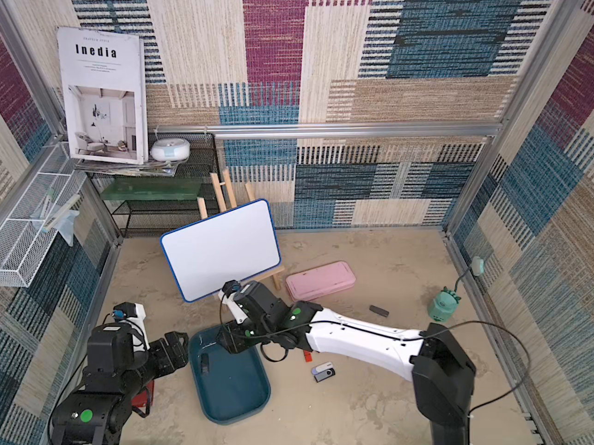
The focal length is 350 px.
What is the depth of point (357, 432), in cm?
82.1
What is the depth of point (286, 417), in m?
0.841
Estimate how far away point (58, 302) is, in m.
0.940
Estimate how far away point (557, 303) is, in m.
0.815
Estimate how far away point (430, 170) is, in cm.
109.8
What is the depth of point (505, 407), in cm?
85.5
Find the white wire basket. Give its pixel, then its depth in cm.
(12, 257), 71.5 cm
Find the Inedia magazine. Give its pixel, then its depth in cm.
(105, 72), 77.2 cm
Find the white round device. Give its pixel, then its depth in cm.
(167, 149), 88.8 cm
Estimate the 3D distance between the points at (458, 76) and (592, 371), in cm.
73.2
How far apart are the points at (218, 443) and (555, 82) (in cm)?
113.5
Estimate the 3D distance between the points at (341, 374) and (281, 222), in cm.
57.5
